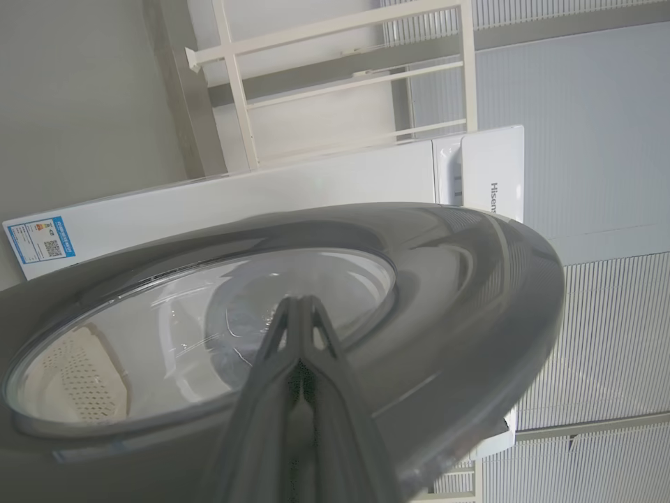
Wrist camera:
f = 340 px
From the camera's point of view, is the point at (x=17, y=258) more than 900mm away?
no
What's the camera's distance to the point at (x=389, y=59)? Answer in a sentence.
I'd estimate 1101mm.
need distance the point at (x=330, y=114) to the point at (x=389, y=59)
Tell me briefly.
Looks like 257mm.
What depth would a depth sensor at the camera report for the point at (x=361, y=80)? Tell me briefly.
Around 1117mm.
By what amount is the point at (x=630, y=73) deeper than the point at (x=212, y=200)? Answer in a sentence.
The point at (x=630, y=73) sits 627mm further back.
